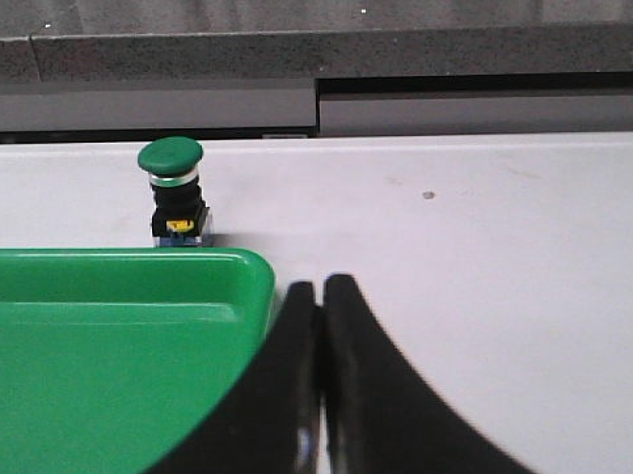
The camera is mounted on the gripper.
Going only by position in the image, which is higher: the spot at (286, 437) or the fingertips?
In the image, the fingertips appear higher than the spot at (286, 437).
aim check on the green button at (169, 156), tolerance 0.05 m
no
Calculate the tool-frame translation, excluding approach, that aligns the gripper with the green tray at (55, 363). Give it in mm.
Aligning the claw with the green tray at (55, 363) in the gripper's own frame takes 140 mm left and 152 mm down.
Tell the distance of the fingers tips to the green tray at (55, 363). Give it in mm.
275 mm.
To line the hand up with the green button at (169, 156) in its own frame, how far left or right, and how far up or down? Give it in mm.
The gripper should go 90 mm left and 64 mm down.
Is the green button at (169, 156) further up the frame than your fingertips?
Yes.
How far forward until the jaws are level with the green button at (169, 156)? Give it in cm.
About 25.3 cm along the axis.
